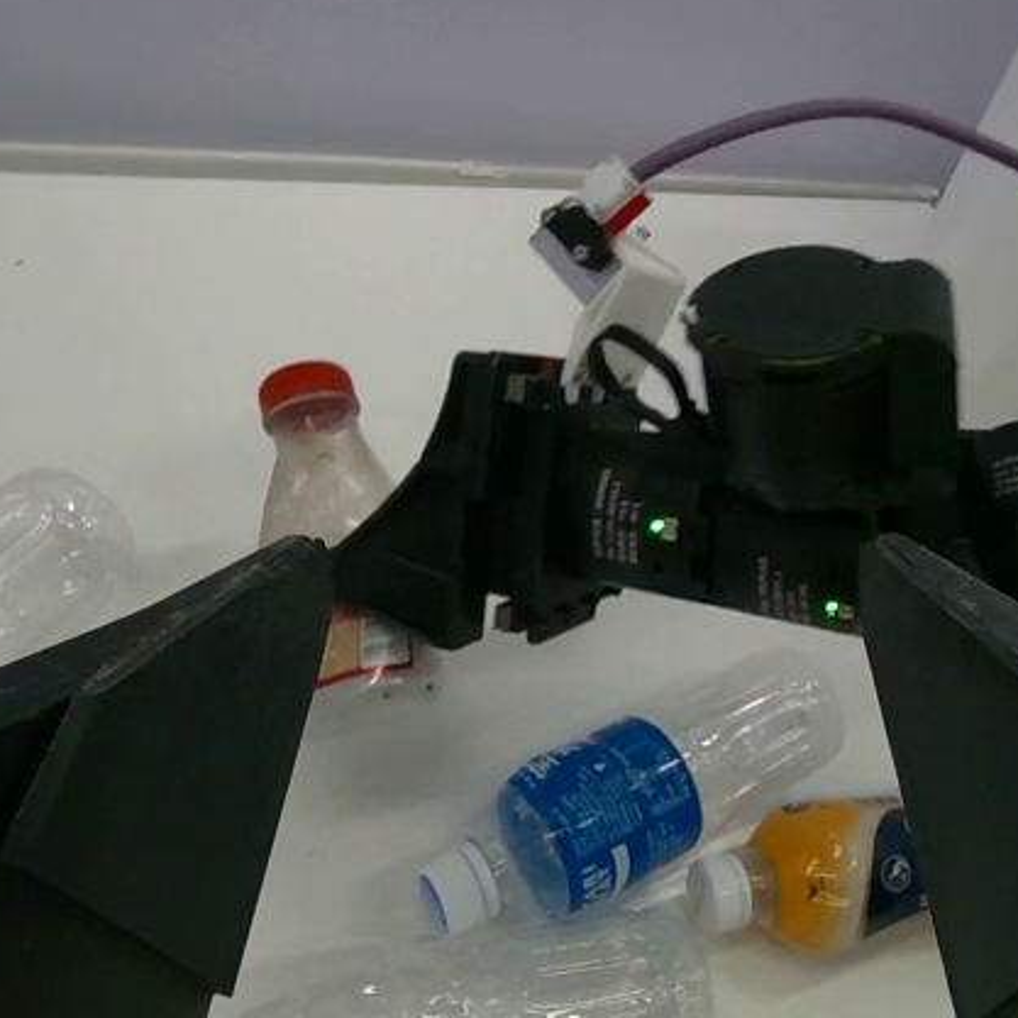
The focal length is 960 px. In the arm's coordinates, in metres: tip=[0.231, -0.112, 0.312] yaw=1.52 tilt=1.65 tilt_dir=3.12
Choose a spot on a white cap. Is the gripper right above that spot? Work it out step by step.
White cap: at (460, 889)
Spot straight below the gripper: (358, 1015)
Error right in the picture ≈ 0.028 m
Error up in the picture ≈ 0.039 m
Picture right, in the arm's axes = (cos(yaw), sin(yaw)) = (cos(1.52), sin(1.52)) = (0.051, 0.999)
Picture up, in the arm's axes = (-sin(yaw), cos(yaw)) = (-0.999, 0.051)
Move = error right · picture right + error up · picture up = 0.028 · (0.051, 0.999) + 0.039 · (-0.999, 0.051) = (-0.038, 0.030) m
New position = tip + move = (0.231, -0.112) + (-0.038, 0.030) = (0.193, -0.082) m
Length of the move = √((-0.038)² + 0.030²) = 0.048 m
Lined up (within 0.02 m)? 0.048 ≥ 0.02, so no
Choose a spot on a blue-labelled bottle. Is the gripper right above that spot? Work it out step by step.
Blue-labelled bottle: at (606, 809)
Spot straight below the gripper: (358, 1015)
Error right in the picture ≈ 0.081 m
Error up in the picture ≈ 0.070 m
Picture right, in the arm's axes = (cos(yaw), sin(yaw)) = (cos(1.52), sin(1.52)) = (0.051, 0.999)
Picture up, in the arm's axes = (-sin(yaw), cos(yaw)) = (-0.999, 0.051)
Move = error right · picture right + error up · picture up = 0.081 · (0.051, 0.999) + 0.070 · (-0.999, 0.051) = (-0.066, 0.084) m
New position = tip + move = (0.231, -0.112) + (-0.066, 0.084) = (0.165, -0.028) m
Length of the move = √((-0.066)² + 0.084²) = 0.107 m
Lined up (within 0.02 m)? 0.107 ≥ 0.02, so no
